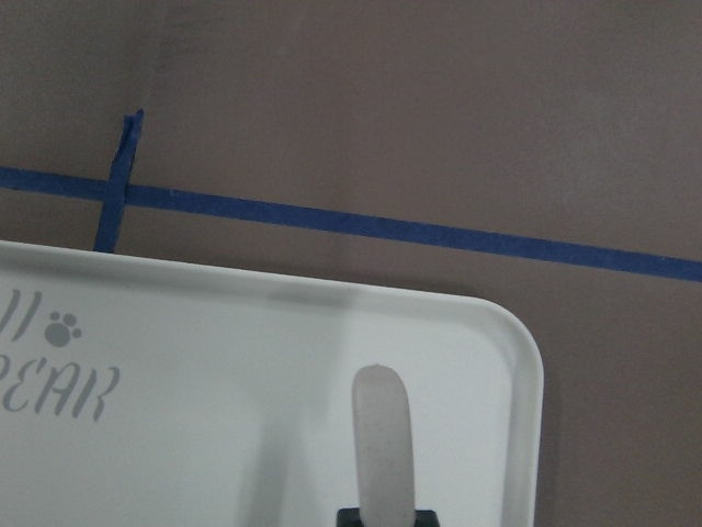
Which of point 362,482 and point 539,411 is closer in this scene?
point 362,482

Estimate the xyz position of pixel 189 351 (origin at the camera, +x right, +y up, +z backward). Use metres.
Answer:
(-0.072, -0.038, -0.227)

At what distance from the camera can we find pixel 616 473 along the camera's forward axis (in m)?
0.224

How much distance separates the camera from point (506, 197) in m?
0.243

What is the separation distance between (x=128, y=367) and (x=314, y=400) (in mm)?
83

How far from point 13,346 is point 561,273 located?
250mm

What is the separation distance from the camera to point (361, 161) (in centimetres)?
24.5

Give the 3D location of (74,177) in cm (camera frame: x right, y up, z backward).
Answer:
(-13.1, 4.2, -24.1)

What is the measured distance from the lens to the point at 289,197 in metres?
0.241

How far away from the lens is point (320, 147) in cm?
24.5

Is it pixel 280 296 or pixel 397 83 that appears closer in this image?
pixel 280 296

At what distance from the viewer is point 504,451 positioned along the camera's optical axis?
0.731 ft

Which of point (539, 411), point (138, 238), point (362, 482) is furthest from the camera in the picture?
point (138, 238)

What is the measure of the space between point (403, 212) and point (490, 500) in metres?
0.133

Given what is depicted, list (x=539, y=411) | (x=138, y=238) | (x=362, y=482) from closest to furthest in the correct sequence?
1. (x=362, y=482)
2. (x=539, y=411)
3. (x=138, y=238)

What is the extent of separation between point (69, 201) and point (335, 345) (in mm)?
141

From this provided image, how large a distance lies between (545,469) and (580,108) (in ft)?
0.561

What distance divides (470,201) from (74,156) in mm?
189

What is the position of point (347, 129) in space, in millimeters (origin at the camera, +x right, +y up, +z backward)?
(-2, 67, -247)

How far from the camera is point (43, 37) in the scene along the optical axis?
9.88 inches

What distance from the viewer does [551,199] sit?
0.243 metres

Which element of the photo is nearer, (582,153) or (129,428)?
(129,428)

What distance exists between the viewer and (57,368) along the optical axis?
0.736ft
